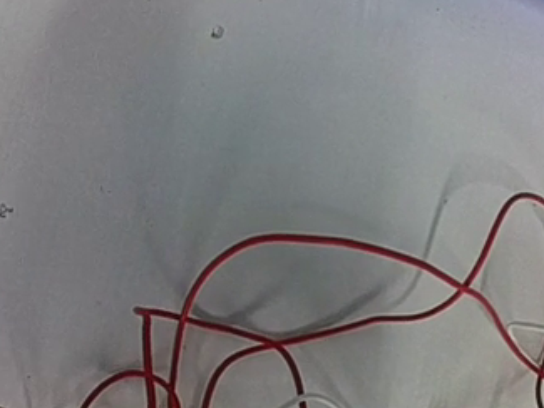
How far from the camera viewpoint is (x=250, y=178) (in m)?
0.178

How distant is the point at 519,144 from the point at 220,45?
11.1 centimetres

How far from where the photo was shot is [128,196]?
0.172 meters

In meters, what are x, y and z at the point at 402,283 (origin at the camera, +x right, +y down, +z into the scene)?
(0.043, 0.026, 0.182)

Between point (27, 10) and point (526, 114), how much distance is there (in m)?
0.180

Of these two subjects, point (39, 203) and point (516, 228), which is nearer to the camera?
point (39, 203)

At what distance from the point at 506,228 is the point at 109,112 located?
13.9cm

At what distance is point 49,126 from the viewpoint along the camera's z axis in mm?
170

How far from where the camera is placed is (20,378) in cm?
16.1

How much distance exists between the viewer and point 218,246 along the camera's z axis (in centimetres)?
17.4

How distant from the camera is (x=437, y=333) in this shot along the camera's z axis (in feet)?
0.596

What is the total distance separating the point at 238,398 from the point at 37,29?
136 millimetres

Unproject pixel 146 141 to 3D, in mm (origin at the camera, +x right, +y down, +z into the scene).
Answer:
(-39, -20, 174)

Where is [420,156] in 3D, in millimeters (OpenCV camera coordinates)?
(50, -16, 187)

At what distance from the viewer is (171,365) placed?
0.168 metres

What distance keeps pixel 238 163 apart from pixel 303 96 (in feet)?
0.101

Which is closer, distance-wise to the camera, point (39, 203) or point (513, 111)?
point (39, 203)

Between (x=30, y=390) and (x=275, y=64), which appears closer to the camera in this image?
(x=30, y=390)

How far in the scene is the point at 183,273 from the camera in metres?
0.172

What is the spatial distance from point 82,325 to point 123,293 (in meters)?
0.016

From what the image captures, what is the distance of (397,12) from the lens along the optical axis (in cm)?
19.1
